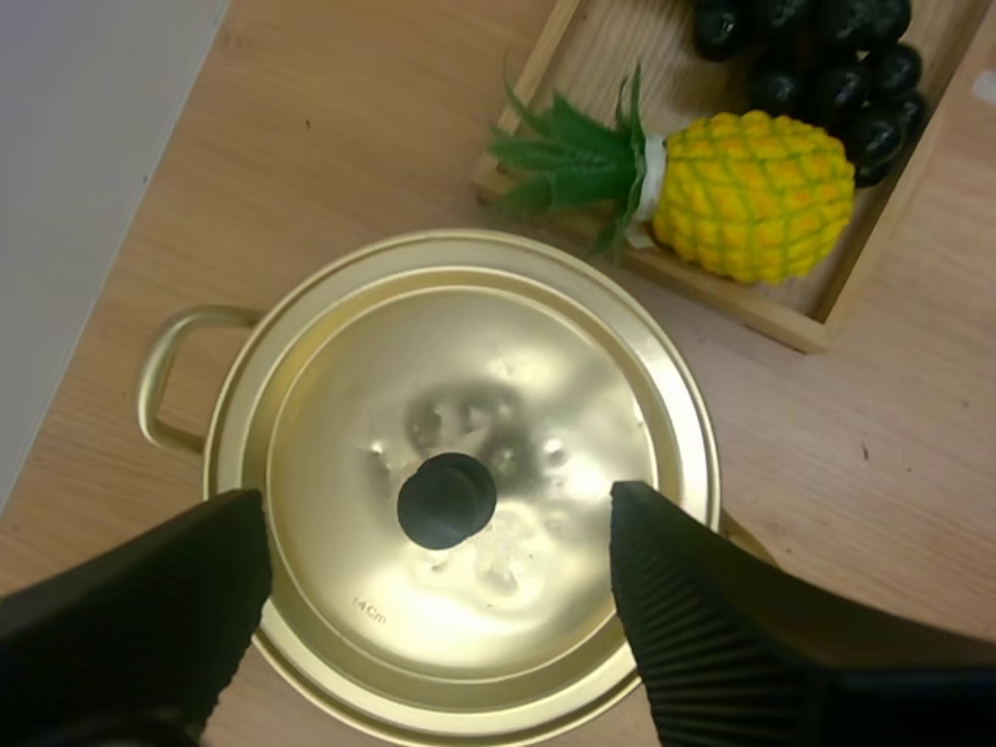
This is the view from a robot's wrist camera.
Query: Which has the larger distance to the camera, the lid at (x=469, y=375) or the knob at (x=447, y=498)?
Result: The lid.
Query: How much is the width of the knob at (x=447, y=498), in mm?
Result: 32 mm.
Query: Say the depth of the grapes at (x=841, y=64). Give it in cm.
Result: 21.2 cm.
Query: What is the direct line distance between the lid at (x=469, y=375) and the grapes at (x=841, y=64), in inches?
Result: 6.7 in.
